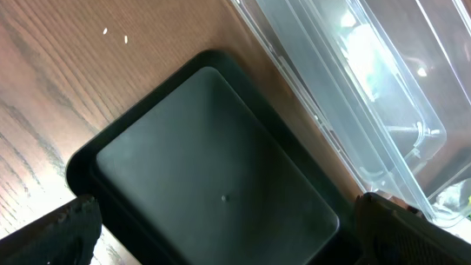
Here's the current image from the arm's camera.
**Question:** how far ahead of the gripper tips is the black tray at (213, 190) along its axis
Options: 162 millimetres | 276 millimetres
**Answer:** 162 millimetres

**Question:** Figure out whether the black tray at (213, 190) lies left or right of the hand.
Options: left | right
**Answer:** left

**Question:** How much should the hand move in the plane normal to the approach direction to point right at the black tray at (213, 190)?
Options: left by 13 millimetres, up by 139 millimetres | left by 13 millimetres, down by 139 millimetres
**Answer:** left by 13 millimetres, down by 139 millimetres

